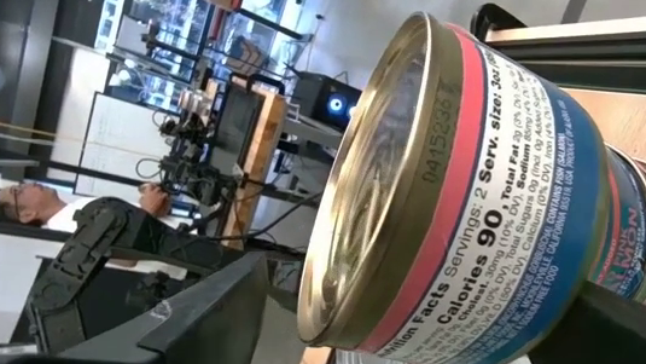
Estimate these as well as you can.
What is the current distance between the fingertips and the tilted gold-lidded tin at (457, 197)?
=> My estimate: 4.7 cm.
